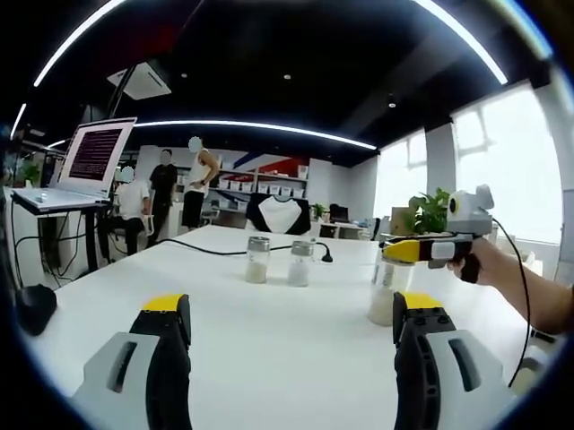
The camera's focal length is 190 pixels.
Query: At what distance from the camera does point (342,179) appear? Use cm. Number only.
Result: 513.1
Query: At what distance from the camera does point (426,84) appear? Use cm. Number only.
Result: 153.5
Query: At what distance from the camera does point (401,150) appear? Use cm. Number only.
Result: 321.0
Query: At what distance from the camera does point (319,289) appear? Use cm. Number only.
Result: 35.8
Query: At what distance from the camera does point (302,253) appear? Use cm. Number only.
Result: 36.2
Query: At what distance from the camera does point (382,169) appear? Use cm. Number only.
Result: 386.2
